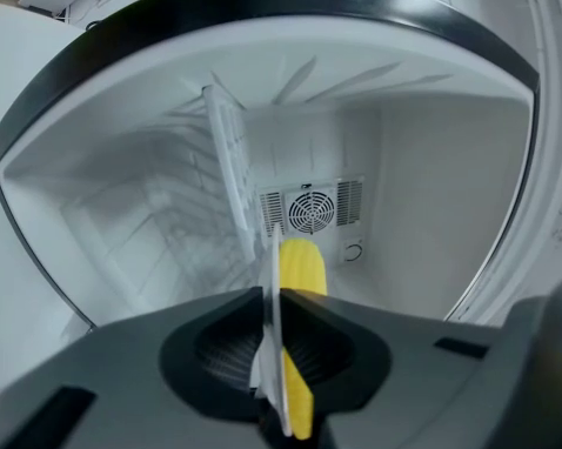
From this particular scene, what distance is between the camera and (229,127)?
0.100m

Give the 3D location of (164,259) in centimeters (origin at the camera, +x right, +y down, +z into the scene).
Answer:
(-18.9, 6.1, 25.8)

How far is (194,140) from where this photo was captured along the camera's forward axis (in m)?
0.227

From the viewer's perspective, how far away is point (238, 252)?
1.134 ft

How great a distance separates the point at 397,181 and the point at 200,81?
28.8cm

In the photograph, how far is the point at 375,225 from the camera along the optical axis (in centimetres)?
33.2

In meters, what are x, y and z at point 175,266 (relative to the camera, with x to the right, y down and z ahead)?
(-0.187, 0.079, 0.290)

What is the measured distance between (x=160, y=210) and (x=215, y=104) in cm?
24.9

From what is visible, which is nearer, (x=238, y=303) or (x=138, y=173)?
(x=238, y=303)

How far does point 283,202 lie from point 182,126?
19.7 centimetres

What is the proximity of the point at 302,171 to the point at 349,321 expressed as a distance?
0.782 feet

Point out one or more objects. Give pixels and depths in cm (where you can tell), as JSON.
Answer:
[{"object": "fridge", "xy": [436, 194], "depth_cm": 17.9}, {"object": "round fan vent", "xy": [312, 209], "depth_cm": 30.8}, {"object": "white plate", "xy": [271, 349]}]

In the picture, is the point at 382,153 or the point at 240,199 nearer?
the point at 240,199

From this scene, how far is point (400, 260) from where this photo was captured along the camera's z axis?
10.90 inches

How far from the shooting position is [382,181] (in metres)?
0.280

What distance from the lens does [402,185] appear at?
0.779ft

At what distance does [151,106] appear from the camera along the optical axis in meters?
0.069

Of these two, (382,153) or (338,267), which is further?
(338,267)
